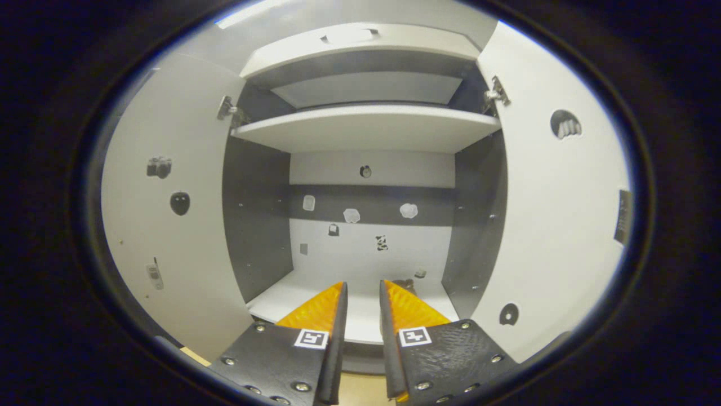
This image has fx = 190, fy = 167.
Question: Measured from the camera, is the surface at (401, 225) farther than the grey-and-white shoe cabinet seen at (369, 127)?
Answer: yes

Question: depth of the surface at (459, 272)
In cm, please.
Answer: 37.2 cm

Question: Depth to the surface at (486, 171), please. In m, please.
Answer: 0.279 m

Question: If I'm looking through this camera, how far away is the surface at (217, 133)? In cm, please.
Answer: 22.5 cm

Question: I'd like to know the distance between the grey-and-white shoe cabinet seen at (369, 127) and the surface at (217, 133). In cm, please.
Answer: 28.5 cm

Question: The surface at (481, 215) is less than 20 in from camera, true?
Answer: yes

